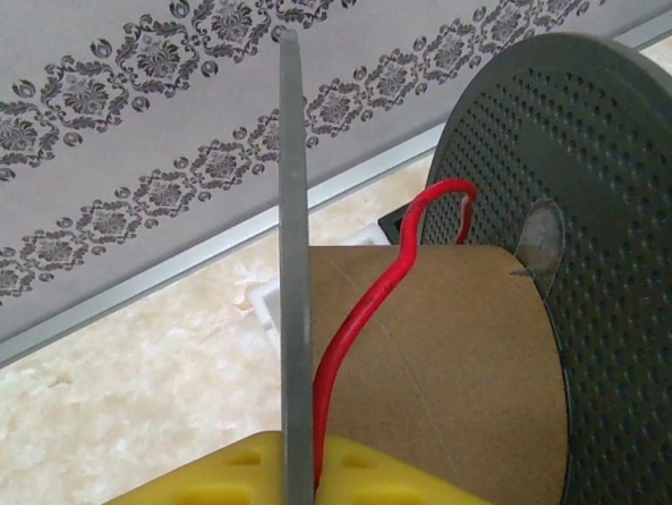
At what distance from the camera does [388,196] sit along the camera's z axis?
0.530m

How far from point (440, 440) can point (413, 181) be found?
1.453 feet

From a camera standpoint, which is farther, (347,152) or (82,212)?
(347,152)

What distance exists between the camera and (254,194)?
545 mm

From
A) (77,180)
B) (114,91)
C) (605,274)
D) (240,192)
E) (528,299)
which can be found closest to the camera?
(605,274)

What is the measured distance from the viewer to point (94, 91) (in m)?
0.368

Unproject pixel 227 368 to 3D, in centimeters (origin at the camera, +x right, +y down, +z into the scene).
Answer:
(-10.1, 10.8, 47.7)

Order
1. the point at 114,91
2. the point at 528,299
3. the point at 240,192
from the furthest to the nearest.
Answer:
the point at 240,192 > the point at 114,91 > the point at 528,299

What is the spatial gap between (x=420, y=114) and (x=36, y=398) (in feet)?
1.607

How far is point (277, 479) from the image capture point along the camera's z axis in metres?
0.073

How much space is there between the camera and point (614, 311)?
0.099 meters

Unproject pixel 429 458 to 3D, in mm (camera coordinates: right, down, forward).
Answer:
(19, 43, 108)

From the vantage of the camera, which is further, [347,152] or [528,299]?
[347,152]

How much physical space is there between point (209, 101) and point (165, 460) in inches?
12.40

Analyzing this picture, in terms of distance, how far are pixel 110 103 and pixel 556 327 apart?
1.200ft

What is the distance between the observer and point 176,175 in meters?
0.471

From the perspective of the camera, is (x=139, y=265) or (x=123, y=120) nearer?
(x=123, y=120)

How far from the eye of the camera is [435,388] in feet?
0.365

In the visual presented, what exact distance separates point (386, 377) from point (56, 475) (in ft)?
1.556

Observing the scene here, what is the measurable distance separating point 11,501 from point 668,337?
55.5 centimetres

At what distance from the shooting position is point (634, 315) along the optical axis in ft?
0.314

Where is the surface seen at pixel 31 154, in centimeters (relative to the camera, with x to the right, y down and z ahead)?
(-23.4, -7.6, 38.3)

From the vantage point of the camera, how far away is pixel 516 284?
0.415 feet
